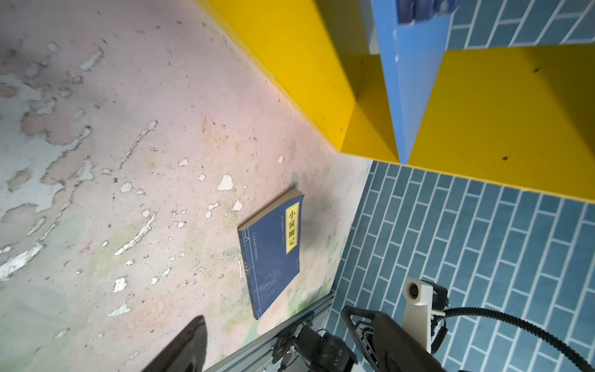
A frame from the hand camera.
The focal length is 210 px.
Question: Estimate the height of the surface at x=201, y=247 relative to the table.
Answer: Its height is 0 mm.

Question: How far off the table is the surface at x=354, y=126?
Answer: Its height is 27 mm.

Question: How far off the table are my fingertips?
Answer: The tips are 151 mm up.

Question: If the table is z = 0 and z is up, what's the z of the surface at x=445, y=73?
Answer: Its height is 158 mm.

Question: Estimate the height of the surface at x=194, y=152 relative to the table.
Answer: It's 0 mm up.

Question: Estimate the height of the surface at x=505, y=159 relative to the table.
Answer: Its height is 272 mm.

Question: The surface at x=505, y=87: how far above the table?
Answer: Its height is 243 mm.

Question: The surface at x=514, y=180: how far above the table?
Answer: It's 289 mm up.

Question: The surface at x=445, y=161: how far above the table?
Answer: Its height is 200 mm.

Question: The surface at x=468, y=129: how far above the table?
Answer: It's 216 mm up.

